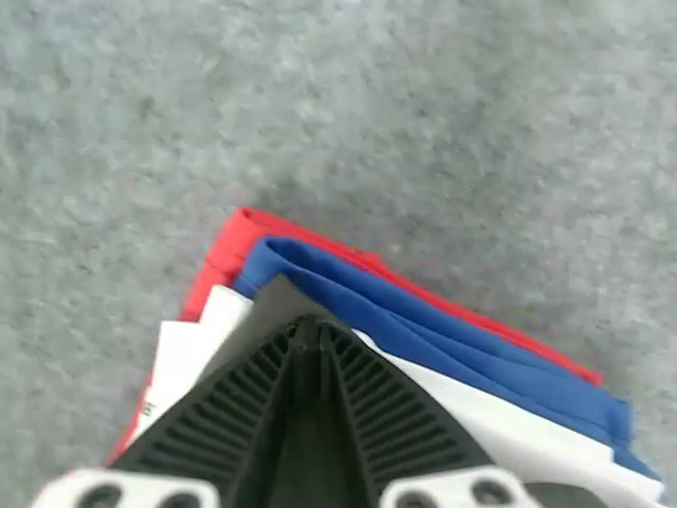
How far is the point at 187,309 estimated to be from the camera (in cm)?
14.8

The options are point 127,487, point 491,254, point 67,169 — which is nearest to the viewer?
point 127,487

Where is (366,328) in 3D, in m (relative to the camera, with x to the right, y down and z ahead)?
(0.006, 0.021, 0.138)

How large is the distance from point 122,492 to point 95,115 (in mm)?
110

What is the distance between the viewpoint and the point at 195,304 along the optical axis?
0.483 feet

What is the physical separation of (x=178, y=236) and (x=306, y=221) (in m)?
0.040

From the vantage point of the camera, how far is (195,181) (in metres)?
0.148

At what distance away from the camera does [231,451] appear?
3.36 inches

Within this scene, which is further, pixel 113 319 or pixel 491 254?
pixel 491 254

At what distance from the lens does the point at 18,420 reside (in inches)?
5.54

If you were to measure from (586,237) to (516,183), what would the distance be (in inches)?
1.41

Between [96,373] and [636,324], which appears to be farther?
[636,324]

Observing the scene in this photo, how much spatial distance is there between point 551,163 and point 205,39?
0.126 m

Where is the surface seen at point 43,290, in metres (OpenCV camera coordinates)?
(-0.089, 0.011, 0.140)

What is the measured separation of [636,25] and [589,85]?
3.1cm

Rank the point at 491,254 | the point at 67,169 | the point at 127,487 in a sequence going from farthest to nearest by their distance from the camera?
1. the point at 491,254
2. the point at 67,169
3. the point at 127,487

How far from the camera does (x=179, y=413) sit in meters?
0.092

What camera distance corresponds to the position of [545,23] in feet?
0.562

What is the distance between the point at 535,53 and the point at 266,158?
0.340 ft

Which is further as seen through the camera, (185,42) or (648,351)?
(648,351)

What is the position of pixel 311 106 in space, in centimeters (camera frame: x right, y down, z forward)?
(-1.2, -4.8, 15.4)

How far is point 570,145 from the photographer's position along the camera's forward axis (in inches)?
6.97

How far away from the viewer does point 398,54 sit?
0.160 m
